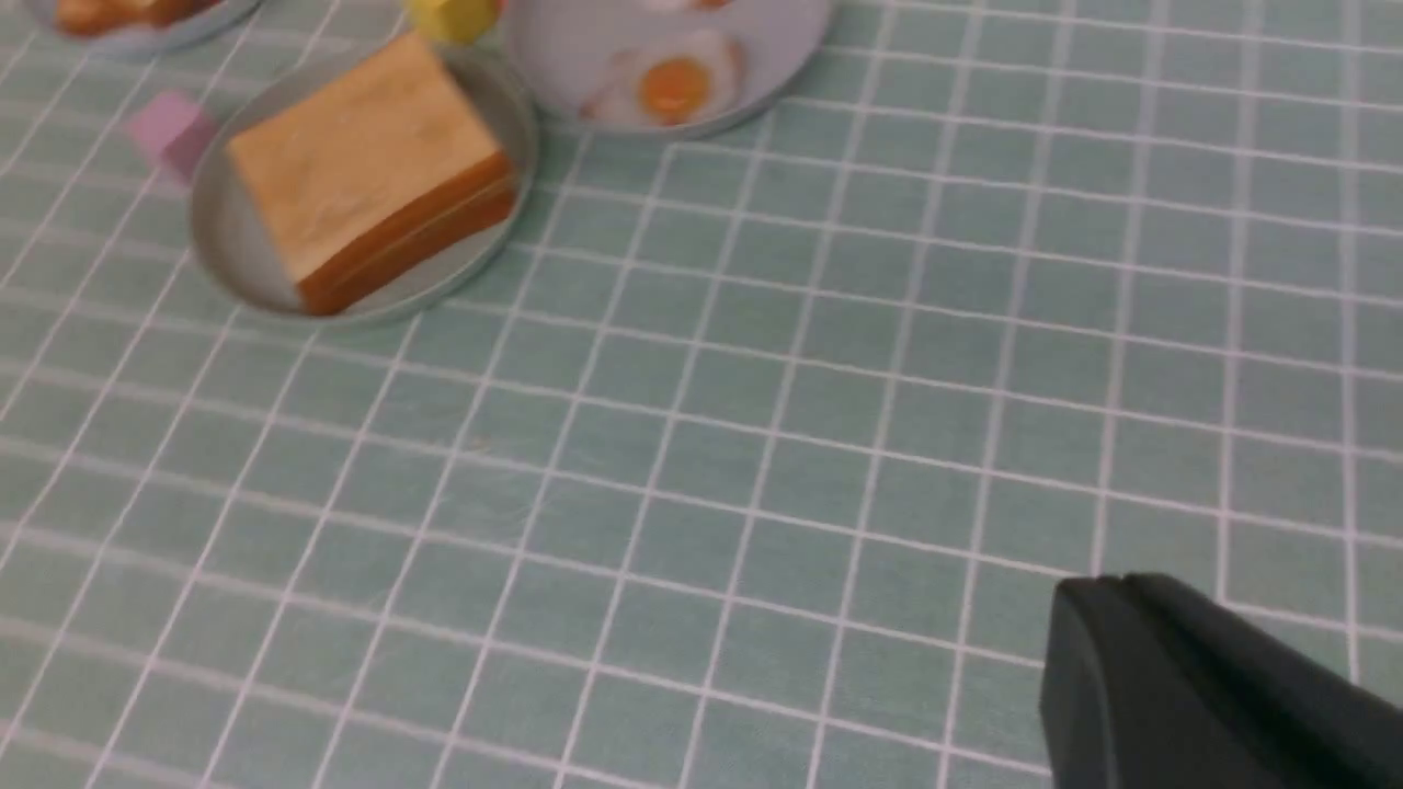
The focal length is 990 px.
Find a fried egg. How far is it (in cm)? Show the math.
Location: (670, 80)
Edge pixels: (587, 103), (744, 64)
Size in the image = √((744 - 587)² + (103 - 64)²) = 162 px
Actual size ≈ 9.1 cm
Distance = focal length × actual size / size in the image = 990 × 9.1 / 162 = 55.6 cm
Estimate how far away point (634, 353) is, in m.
0.486
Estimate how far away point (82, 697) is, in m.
0.433
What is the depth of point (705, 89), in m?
0.549
